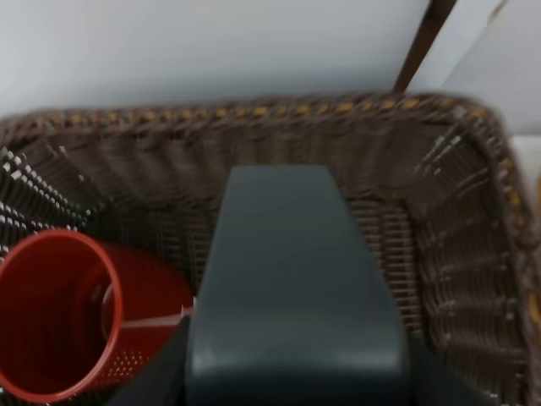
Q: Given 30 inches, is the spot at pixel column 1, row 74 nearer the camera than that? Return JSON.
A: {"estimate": true}
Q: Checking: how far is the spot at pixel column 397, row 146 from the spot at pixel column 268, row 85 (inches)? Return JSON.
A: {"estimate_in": 4.2}
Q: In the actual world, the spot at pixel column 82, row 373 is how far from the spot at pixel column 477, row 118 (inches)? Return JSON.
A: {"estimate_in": 9.9}
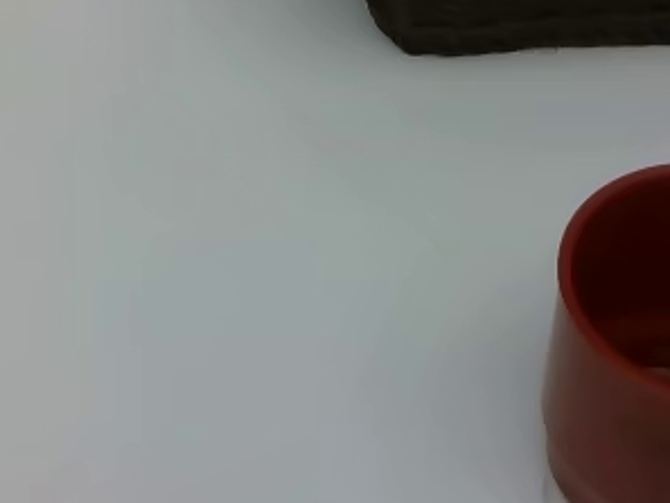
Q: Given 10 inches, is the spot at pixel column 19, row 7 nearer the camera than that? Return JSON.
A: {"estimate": false}
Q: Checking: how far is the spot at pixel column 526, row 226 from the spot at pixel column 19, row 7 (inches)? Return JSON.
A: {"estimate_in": 9.2}
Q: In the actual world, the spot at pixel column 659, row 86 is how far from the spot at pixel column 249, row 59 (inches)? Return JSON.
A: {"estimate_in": 6.5}
